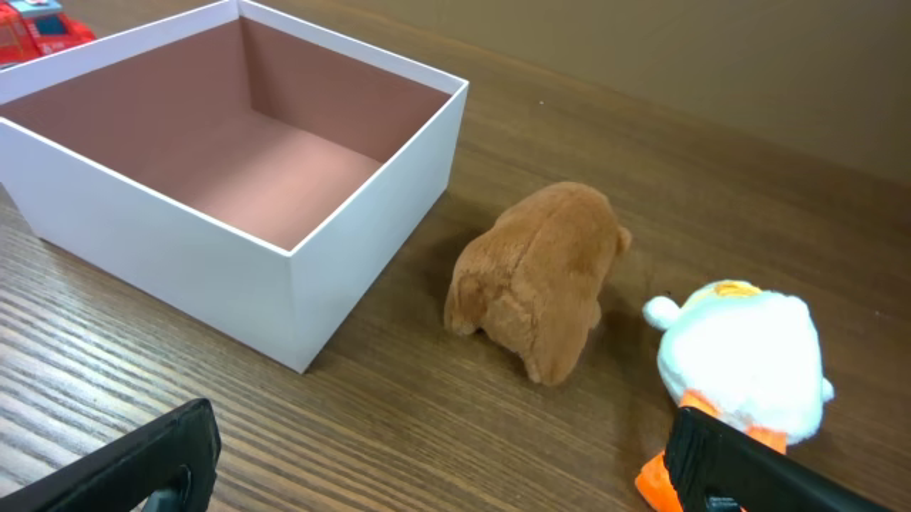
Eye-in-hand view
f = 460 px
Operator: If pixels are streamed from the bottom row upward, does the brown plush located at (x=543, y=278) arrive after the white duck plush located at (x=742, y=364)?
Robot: Yes.
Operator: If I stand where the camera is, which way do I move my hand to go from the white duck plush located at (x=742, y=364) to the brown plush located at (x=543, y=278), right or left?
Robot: Left.
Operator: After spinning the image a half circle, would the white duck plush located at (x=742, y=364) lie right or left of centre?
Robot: Left.
